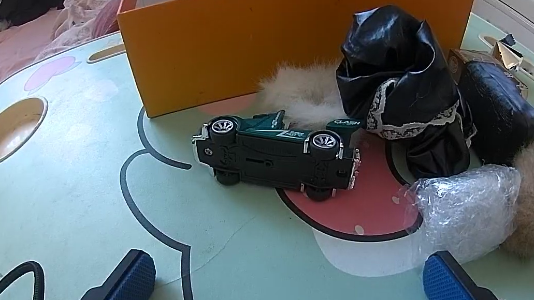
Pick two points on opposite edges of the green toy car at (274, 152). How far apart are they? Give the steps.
Physical size ≈ 6.8 cm
Edges: (193, 142), (359, 163)
Size in pixels = √((359 - 193)² + (163 - 142)²) = 167 px
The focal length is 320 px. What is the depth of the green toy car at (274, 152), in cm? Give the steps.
Distance from the camera = focal length · physical size / size in pixels = 320 · 6.8 / 167 = 13.0 cm
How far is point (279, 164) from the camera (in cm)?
12.7
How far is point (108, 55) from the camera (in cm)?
23.2
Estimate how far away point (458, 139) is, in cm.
12.5
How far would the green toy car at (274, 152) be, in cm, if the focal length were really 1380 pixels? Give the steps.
Distance from the camera = focal length · physical size / size in pixels = 1380 · 6.8 / 167 = 56.2 cm
